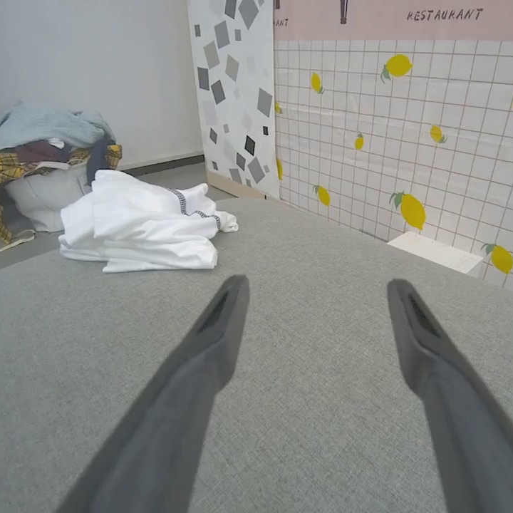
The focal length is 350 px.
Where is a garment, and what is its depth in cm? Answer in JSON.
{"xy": [31, 123], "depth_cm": 117.3}
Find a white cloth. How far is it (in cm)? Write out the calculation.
Location: (142, 225)
Edges: (61, 214), (212, 236)
Size in the image = √((212 - 61)² + (236 - 214)²) = 153 px
Physical size ≈ 17.3 cm
Depth = focal length × physical size / size in the image = 350 × 17.3 / 153 = 39.6 cm
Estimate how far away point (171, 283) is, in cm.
38.4
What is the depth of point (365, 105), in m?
0.975
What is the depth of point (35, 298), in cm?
37.5
